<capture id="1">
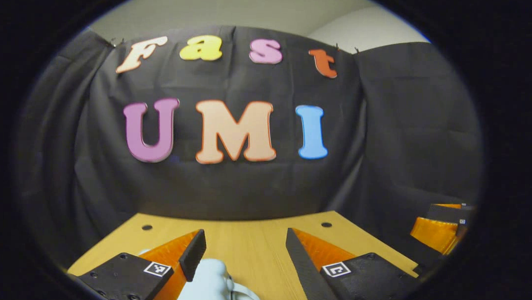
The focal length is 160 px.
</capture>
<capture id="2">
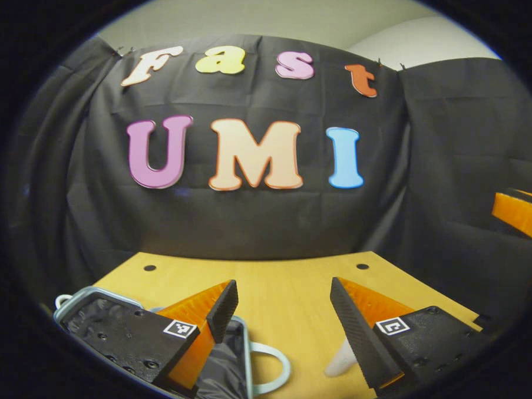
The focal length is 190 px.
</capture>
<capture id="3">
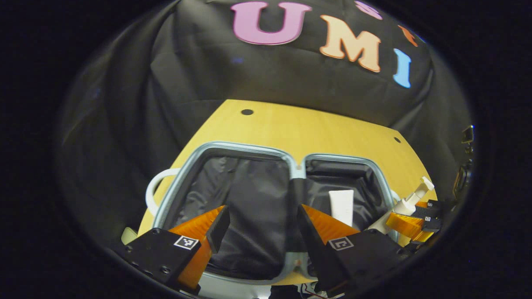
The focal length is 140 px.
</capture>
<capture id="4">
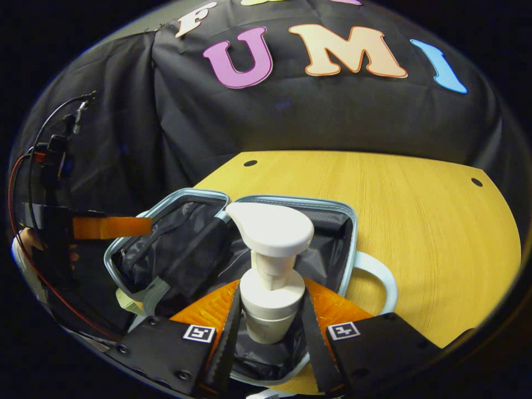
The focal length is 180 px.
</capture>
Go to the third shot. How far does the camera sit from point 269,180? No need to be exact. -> 27 cm
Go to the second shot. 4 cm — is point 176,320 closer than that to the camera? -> No
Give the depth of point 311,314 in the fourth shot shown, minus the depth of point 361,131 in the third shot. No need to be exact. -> -48 cm
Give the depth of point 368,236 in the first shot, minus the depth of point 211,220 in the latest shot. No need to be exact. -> 16 cm
